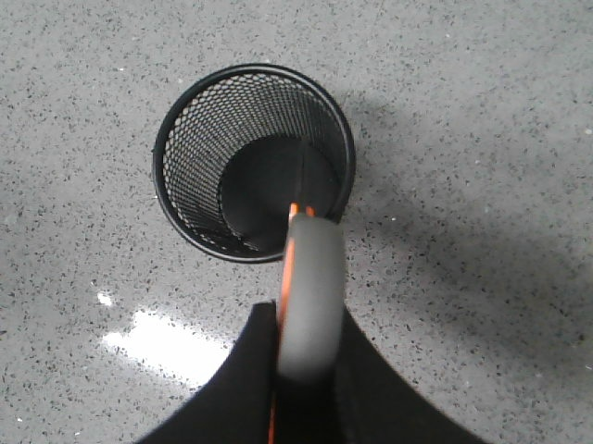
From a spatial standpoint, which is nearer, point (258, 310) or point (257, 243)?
point (258, 310)

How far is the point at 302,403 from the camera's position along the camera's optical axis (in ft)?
0.26

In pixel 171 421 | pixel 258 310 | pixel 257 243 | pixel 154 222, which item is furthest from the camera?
pixel 154 222

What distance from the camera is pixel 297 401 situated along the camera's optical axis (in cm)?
7.9

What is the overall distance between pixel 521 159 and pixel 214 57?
0.21 metres

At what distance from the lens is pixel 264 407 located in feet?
0.23

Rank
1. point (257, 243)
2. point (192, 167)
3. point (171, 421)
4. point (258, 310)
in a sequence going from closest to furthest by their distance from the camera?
1. point (171, 421)
2. point (258, 310)
3. point (192, 167)
4. point (257, 243)

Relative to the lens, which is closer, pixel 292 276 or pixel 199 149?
pixel 292 276

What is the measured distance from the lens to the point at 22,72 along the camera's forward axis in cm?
32.2

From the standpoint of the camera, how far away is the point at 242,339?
0.305ft

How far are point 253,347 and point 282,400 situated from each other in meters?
0.01

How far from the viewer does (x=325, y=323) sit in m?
0.08

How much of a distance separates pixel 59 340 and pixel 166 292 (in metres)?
0.07

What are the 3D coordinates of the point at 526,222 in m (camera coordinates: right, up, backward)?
(0.136, -0.006, -0.274)

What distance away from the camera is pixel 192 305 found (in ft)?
0.93

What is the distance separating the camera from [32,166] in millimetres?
310

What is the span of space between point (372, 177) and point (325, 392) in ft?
0.72

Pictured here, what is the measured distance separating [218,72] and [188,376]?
181mm

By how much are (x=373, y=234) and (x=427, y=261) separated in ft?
0.12

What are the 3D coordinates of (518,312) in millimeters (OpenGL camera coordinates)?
(127, -58, -266)

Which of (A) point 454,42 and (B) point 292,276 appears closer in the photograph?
(B) point 292,276

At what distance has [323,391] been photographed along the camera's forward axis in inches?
3.11

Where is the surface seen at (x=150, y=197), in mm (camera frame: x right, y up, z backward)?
(-98, 10, -299)
